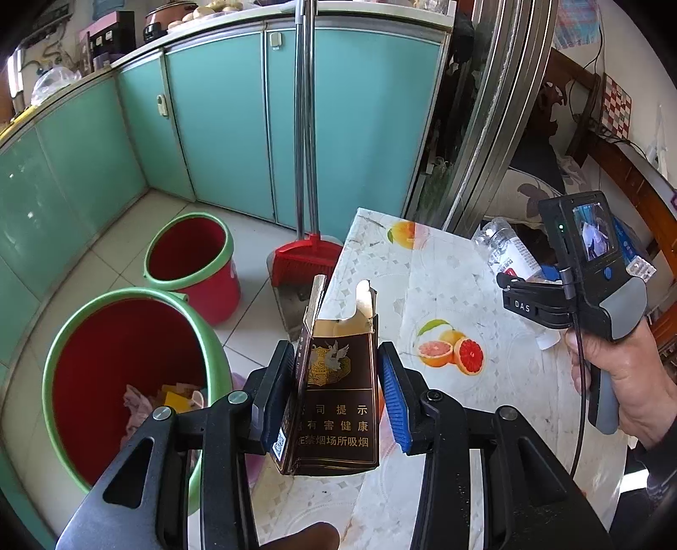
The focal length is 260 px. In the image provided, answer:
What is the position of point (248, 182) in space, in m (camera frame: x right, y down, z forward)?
(-0.290, -0.327, 0.816)

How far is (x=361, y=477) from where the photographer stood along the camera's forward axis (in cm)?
16.6

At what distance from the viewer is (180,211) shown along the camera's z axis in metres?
1.01

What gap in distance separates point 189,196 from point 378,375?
1.19 m

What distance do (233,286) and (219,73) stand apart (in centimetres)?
63.0

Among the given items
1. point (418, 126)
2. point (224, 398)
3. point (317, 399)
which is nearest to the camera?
point (224, 398)

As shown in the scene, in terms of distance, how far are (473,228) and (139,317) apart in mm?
496

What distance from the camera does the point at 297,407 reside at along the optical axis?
92 millimetres

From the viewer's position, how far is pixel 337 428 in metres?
0.09

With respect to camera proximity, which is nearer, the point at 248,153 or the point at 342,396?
the point at 342,396

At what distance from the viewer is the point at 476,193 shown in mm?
331

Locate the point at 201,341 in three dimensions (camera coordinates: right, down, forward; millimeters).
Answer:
(-110, 53, 191)

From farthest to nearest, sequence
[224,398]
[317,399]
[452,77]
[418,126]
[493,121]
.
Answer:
[452,77], [418,126], [493,121], [317,399], [224,398]

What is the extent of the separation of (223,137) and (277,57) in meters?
0.34

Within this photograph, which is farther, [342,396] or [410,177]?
[410,177]

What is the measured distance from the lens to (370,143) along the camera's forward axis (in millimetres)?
567

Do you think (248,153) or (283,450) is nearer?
(283,450)

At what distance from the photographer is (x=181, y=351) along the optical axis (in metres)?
0.30

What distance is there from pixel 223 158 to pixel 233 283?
1.479 ft

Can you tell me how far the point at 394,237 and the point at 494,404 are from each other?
0.24 m

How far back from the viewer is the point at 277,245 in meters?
0.90

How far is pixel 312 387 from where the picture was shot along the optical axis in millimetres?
100

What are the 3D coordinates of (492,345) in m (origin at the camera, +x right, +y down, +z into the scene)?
(0.177, 0.075, 0.243)
